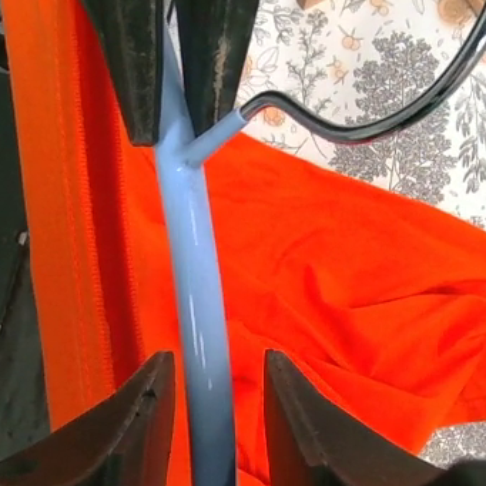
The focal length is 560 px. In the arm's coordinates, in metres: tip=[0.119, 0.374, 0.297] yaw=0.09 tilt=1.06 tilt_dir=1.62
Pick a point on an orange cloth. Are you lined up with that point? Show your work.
Orange cloth: pixel (412, 317)
Going straight down, the gripper lands at: (219, 363)
Offset right in the image: about 0.154 m
Offset up in the image: about 0.047 m
Image right, in the arm's axes = (cos(yaw), sin(yaw)) = (cos(0.09), sin(0.09)) = (0.996, 0.090)
Image up, in the arm's axes = (-sin(yaw), cos(yaw)) = (-0.090, 0.996)
Move = offset right * image right + offset up * image up = 0.154 * (0.996, 0.090) + 0.047 * (-0.090, 0.996) = (0.149, 0.061) m
New position = tip + move = (0.119, 0.374) + (0.149, 0.061) = (0.268, 0.435) m
Length of the move = sqrt(0.149^2 + 0.061^2) = 0.161 m
Lined up (within 0.02 m)? 0.161 >= 0.02, so no
